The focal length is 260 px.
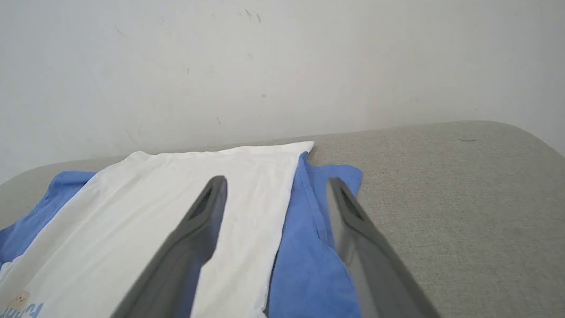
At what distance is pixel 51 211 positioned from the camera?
0.393 m

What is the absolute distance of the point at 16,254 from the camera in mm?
329

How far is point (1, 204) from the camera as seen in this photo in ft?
1.544

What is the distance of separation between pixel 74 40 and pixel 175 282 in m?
0.711

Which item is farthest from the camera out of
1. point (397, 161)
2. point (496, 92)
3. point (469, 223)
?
point (496, 92)

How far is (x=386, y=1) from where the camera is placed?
0.434 metres

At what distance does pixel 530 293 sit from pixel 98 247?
43.1 cm

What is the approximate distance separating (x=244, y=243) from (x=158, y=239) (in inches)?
4.31

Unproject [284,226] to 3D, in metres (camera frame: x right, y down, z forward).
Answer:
(0.002, 0.073, 0.285)

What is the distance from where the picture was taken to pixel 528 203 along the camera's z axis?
260mm

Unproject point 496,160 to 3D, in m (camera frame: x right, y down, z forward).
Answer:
(0.268, 0.002, 0.325)

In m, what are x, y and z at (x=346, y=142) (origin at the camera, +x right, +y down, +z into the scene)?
(0.103, -0.026, 0.420)

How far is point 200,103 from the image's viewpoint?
0.608 m

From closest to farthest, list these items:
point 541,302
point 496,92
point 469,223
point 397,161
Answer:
point 541,302
point 469,223
point 397,161
point 496,92

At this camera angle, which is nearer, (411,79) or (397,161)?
(397,161)

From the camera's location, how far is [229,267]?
0.857 ft

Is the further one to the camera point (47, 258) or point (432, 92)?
point (432, 92)

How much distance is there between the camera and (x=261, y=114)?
60.3 cm

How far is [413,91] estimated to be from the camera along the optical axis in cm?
52.2

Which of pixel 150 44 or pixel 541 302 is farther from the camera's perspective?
pixel 150 44

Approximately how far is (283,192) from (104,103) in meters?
0.584

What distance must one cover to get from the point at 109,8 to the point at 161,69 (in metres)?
0.150

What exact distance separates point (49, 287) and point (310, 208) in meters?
0.302
